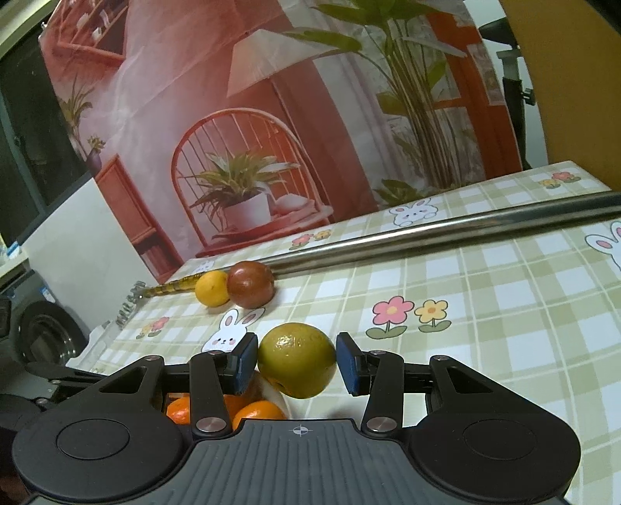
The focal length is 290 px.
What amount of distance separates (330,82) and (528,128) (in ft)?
2.183

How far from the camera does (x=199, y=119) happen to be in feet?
2.145

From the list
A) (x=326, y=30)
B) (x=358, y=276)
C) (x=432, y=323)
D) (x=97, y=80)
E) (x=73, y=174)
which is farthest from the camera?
(x=73, y=174)

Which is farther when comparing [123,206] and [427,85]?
[123,206]

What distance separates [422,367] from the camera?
3.69 inches

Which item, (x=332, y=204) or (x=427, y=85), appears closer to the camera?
(x=427, y=85)

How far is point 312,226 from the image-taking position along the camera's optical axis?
76.3 cm

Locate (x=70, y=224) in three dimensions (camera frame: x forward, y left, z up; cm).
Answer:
(118.1, 121.0, 25.3)

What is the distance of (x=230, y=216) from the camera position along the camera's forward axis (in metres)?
0.811

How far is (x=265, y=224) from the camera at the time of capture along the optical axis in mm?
798

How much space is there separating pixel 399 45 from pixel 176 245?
87.4 cm

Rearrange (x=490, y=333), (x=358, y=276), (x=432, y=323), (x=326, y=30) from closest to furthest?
(x=490, y=333)
(x=432, y=323)
(x=358, y=276)
(x=326, y=30)

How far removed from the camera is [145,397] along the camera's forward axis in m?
0.061

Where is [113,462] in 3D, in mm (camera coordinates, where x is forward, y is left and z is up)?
(36, 34, -34)

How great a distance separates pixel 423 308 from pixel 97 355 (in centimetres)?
132.4

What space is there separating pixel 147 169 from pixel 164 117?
183 mm

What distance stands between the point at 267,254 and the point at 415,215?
0.894 ft

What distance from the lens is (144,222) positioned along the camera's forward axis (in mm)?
897

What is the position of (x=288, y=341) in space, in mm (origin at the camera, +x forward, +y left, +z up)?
(145, 5, -35)

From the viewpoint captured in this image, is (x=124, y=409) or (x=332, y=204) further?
(x=332, y=204)

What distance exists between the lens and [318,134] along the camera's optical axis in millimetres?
622

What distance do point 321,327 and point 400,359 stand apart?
20.0 centimetres

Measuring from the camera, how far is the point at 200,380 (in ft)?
0.263
